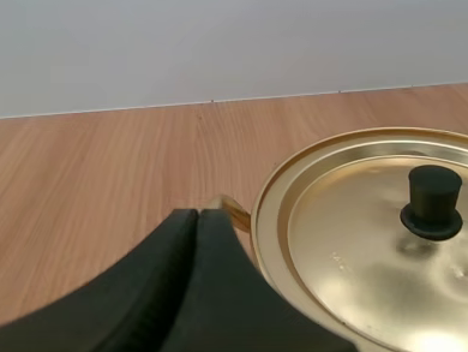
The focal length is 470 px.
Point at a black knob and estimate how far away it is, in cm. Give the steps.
Position in the image: (430, 215)
Edge pixels: (432, 166), (432, 239)
Size in the image = 239 - 166 = 73 px
Physical size ≈ 3.3 cm
Distance from the camera = focal length × physical size / size in the image = 470 × 3.3 / 73 = 21.2 cm
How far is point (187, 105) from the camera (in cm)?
50.0
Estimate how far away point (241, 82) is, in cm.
49.8
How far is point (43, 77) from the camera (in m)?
0.480
